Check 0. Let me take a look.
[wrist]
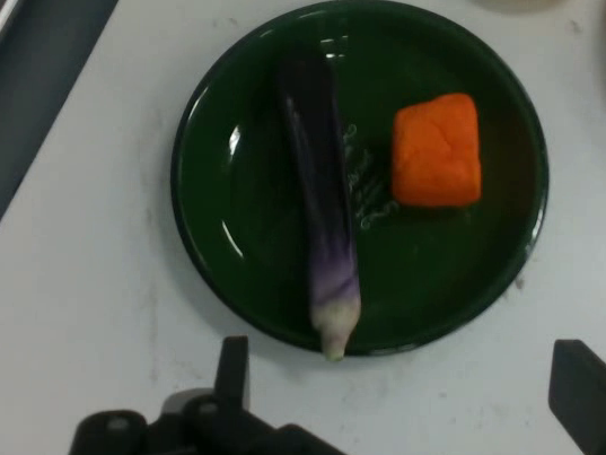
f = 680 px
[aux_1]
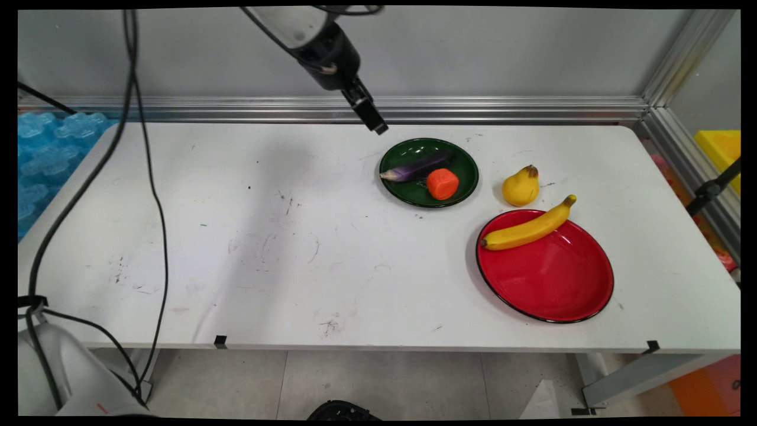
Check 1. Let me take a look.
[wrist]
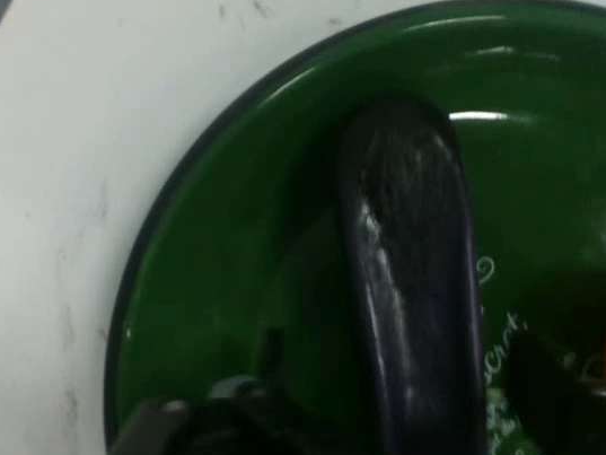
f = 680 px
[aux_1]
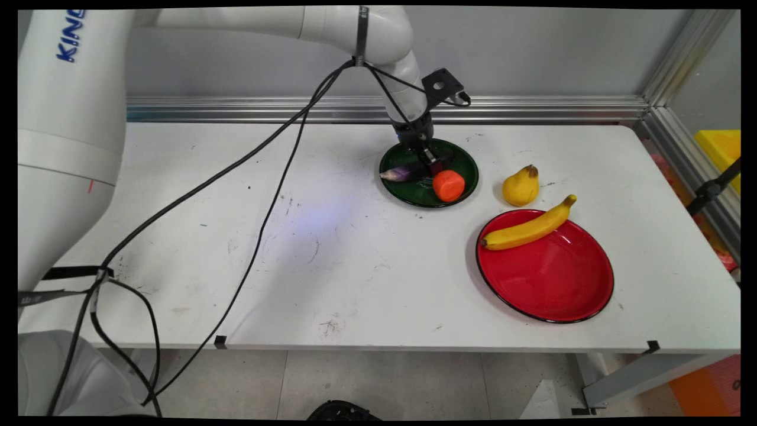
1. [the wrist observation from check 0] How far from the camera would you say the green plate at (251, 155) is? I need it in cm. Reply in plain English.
I'd estimate 43.4 centimetres.
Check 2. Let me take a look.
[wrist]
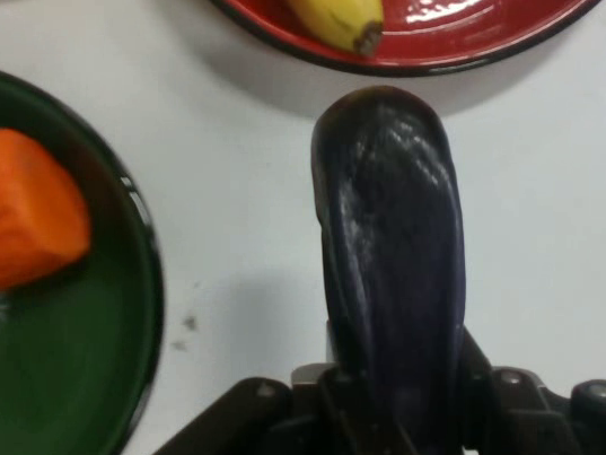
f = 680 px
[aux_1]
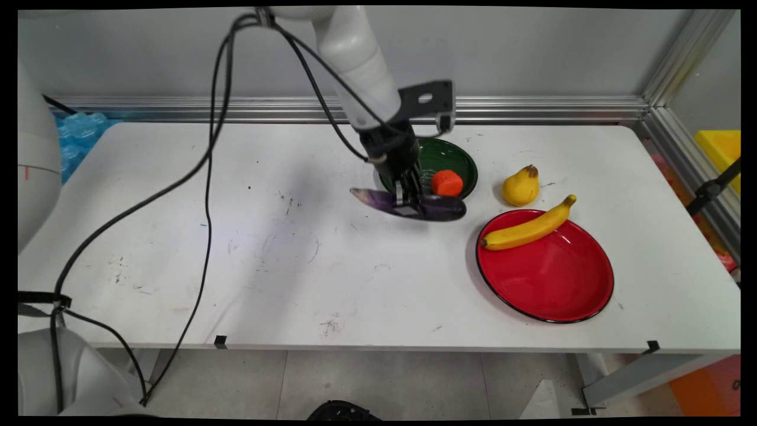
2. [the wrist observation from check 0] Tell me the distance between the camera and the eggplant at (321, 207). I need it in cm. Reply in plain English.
Approximately 38.3 centimetres.
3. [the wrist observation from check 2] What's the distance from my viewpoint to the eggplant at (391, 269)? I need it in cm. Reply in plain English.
It's 15.4 centimetres away.
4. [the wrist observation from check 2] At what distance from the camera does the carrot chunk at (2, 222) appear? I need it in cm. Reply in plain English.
It's about 26.9 centimetres away.
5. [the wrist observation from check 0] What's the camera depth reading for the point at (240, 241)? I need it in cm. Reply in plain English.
Close to 41.6 centimetres.
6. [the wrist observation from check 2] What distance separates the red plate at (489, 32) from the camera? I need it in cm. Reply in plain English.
It's about 32.1 centimetres away.
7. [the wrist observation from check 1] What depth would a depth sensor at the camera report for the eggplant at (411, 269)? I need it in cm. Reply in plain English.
About 19.2 centimetres.
